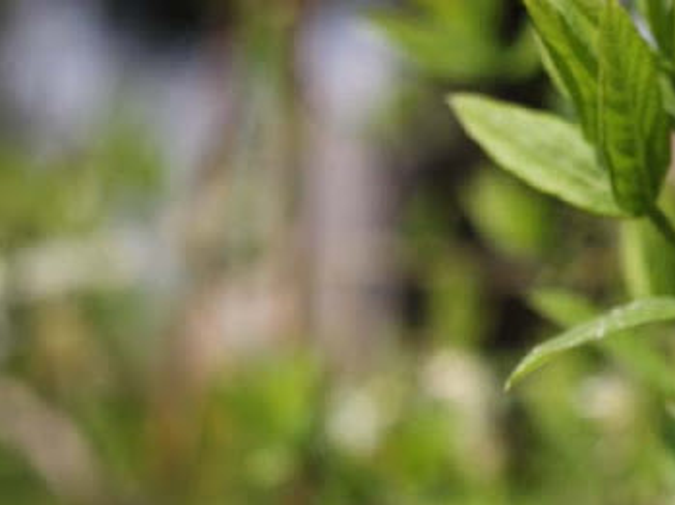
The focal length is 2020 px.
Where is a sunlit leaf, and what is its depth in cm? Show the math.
Position in the image: (538, 151)
Opposite edges: (453, 95), (623, 211)
Size in the image = sqrt((623 - 453)^2 + (211 - 95)^2) = 206 px
Real size ≈ 3.2 cm
Distance = focal length * real size / size in the image = 2020 * 3.2 / 206 = 31.4 cm
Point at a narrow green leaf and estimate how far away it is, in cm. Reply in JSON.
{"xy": [602, 329], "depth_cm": 27.7}
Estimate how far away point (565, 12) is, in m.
0.296
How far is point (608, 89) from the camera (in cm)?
29.0
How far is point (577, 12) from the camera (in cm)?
29.5
